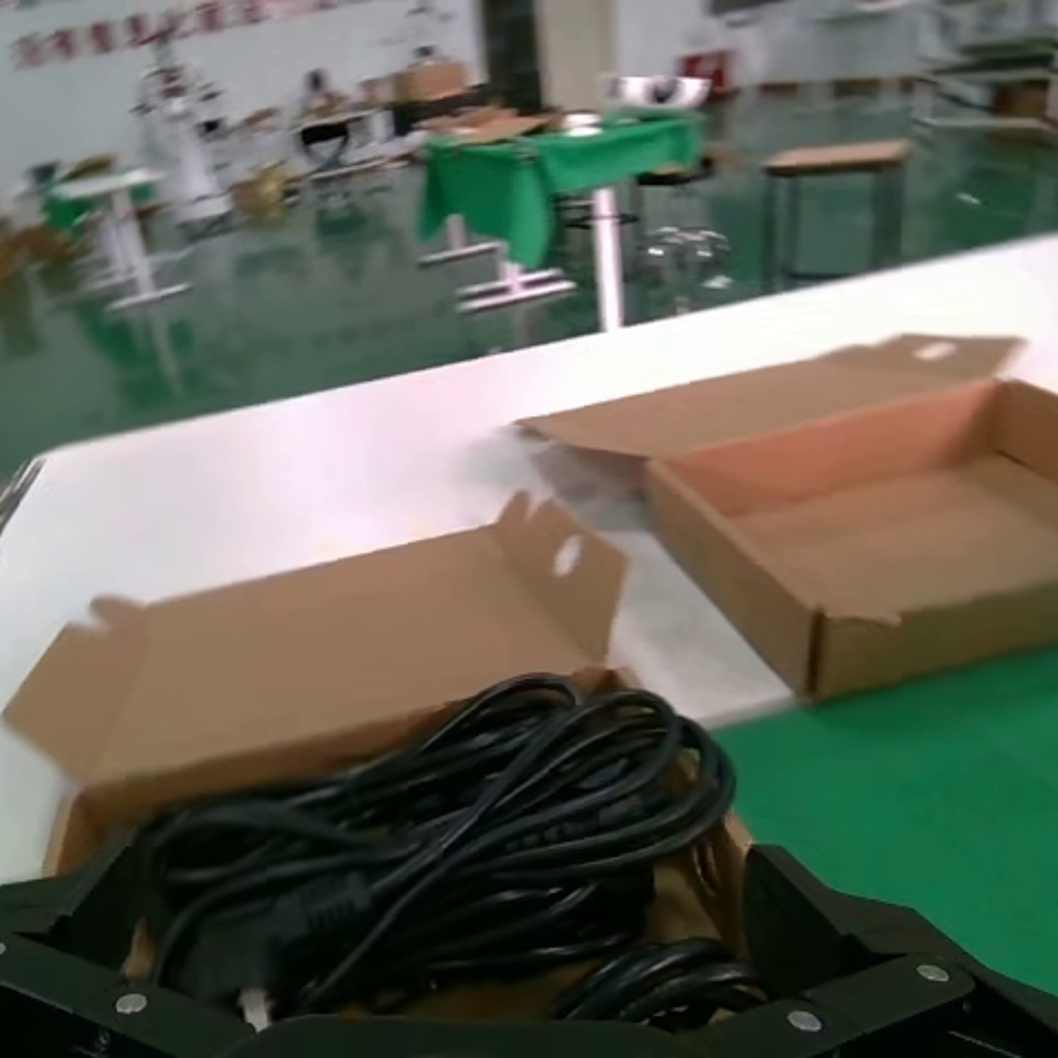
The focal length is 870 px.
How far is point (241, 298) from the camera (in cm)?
500.5
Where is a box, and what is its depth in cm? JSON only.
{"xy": [439, 78], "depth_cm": 443.5}
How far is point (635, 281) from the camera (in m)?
4.032
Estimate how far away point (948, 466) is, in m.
0.558
